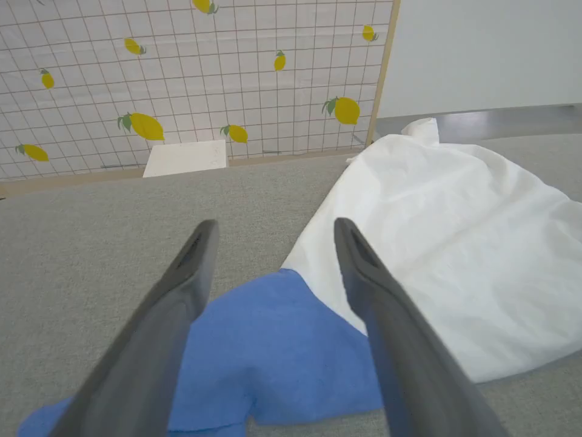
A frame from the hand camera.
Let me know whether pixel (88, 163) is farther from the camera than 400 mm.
Yes.
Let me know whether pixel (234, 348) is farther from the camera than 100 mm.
Yes.
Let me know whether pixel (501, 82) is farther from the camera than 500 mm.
Yes.
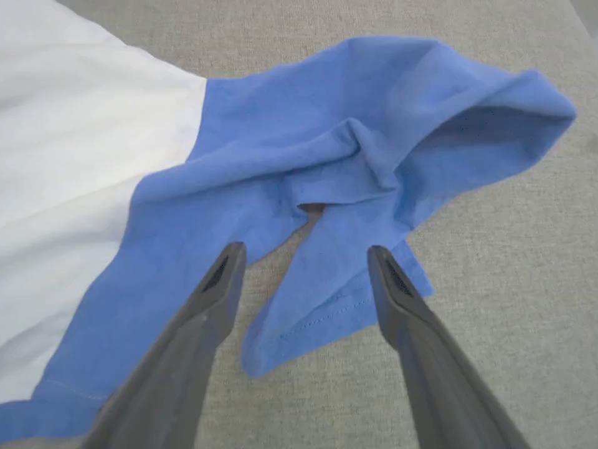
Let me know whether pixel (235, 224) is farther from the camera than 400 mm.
No.
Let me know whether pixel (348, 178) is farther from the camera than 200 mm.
No.
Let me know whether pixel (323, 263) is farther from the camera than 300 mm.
No.
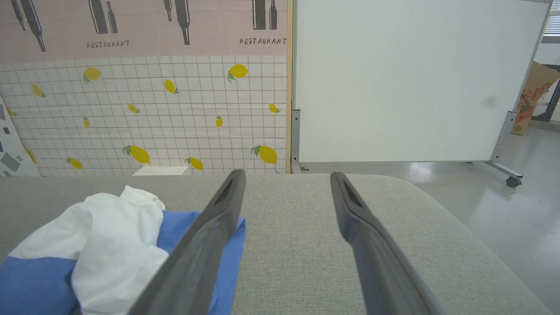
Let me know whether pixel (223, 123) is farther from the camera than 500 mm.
Yes.
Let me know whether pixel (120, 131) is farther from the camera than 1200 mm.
No.
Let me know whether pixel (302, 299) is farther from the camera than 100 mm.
Yes.
